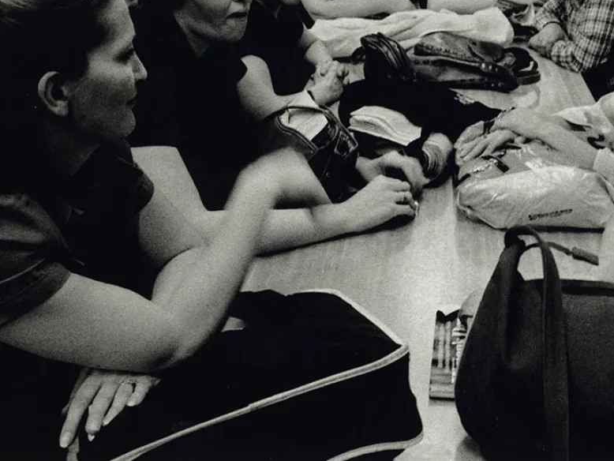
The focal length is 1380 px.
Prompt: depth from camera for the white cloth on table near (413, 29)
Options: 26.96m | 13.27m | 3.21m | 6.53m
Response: 3.21m

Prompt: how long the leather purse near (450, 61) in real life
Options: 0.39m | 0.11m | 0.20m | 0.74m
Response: 0.39m

